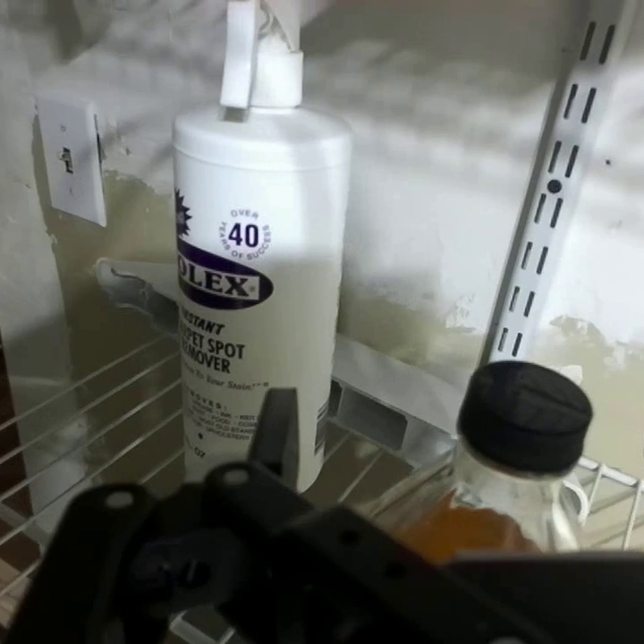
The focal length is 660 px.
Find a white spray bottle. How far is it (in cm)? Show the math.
Position in the image: (265, 206)
Endpoints: (178, 245), (342, 245)
Apparent size = 342 - 178 = 164 px
Real size ≈ 7.4 cm
Depth = focal length · real size / apparent size = 660 · 7.4 / 164 = 29.8 cm
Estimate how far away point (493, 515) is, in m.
0.16
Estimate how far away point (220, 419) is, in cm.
32.8
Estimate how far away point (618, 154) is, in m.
0.39
